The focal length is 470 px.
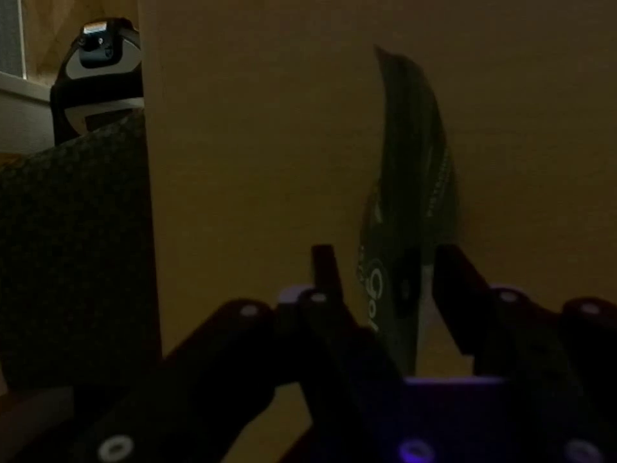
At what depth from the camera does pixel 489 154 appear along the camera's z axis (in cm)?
31.7

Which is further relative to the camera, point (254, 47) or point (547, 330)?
point (254, 47)

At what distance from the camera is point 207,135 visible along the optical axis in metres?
0.36

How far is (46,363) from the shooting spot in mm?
776

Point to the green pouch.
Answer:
[416,161]

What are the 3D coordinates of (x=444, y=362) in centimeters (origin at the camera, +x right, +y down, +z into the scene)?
(9.4, 9.1, 32.7)

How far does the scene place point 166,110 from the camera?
0.37 meters

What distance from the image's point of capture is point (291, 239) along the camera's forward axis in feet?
1.15

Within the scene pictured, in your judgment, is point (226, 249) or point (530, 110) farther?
point (226, 249)

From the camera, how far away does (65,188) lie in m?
0.73

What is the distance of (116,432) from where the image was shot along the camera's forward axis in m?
0.08

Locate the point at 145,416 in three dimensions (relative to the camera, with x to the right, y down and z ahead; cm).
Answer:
(-2.9, 3.3, 8.4)

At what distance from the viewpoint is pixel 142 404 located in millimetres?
87

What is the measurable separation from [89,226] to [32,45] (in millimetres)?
851

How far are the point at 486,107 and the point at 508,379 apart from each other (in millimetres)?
260

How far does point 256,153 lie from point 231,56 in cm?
7.5

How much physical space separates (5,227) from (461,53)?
2.486 ft

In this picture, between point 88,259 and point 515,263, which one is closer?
point 515,263
